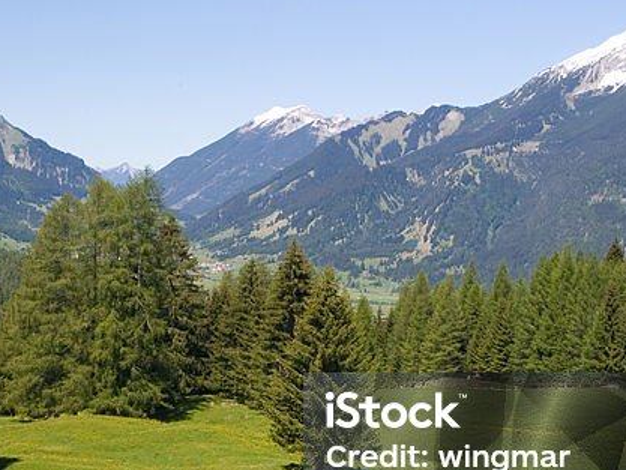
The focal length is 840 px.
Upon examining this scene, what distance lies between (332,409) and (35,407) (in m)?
23.3

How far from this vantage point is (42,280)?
51.0m

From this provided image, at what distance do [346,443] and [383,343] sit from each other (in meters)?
47.2

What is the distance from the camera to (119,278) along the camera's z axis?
2017 inches

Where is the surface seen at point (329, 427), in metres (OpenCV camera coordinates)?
(0.54, 7.82, 34.39)

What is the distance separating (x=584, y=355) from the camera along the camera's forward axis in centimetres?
6697

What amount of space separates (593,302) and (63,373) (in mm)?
42672

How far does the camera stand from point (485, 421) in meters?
41.9

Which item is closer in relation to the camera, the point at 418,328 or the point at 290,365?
the point at 290,365

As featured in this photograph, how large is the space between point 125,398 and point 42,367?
574 centimetres

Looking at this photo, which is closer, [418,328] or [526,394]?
[526,394]

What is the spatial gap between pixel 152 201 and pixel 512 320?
34.8 m

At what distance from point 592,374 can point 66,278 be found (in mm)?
30526

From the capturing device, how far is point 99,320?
50.0 meters

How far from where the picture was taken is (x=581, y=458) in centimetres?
3145

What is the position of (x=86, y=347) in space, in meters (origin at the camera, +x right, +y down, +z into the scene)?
(-13.96, 6.98, 49.84)

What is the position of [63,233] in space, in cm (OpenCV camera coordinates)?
(-1622, -9, 5261)

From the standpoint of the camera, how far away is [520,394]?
1758 inches

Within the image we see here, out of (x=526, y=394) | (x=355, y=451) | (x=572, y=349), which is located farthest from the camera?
(x=572, y=349)

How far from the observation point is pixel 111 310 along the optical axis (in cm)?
5049

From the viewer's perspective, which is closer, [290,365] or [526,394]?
[290,365]

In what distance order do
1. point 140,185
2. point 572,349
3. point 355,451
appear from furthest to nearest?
point 572,349
point 140,185
point 355,451

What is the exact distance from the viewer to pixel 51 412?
49.6 meters
